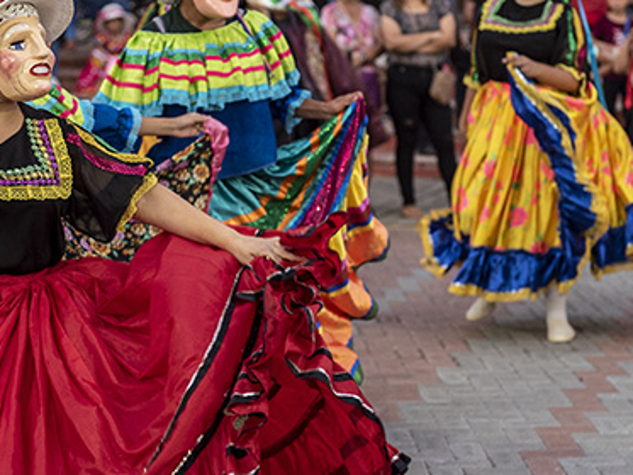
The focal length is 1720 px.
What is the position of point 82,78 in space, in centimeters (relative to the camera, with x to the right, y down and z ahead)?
(-189, -128, 1383)

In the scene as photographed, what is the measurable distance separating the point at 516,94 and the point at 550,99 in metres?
0.17

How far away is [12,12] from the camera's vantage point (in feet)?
15.3

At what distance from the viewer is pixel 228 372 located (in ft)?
13.9

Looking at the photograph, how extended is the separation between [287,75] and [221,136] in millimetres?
1130

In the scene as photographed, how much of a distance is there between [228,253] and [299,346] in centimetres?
38

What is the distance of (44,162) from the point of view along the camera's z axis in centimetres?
472

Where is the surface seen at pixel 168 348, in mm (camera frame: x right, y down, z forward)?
(-374, 282, 4358)

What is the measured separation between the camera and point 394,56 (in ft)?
40.7

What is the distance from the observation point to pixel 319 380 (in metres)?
4.28

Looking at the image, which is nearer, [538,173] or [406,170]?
[538,173]

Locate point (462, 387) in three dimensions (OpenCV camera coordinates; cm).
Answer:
(64, 67, 770)

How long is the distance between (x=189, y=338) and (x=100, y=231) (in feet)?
2.36

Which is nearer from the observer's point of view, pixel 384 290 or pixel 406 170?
pixel 384 290

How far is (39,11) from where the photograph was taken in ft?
16.1

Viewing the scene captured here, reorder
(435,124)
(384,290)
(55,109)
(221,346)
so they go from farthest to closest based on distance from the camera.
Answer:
(435,124) > (384,290) > (55,109) > (221,346)

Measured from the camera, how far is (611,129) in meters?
8.78

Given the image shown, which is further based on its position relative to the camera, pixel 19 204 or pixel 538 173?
pixel 538 173

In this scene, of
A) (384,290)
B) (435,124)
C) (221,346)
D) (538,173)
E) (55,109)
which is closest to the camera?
(221,346)

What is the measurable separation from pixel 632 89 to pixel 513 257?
4770mm

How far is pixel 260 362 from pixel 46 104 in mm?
2093

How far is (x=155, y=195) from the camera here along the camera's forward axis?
4792mm

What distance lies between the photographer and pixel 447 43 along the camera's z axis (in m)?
12.1
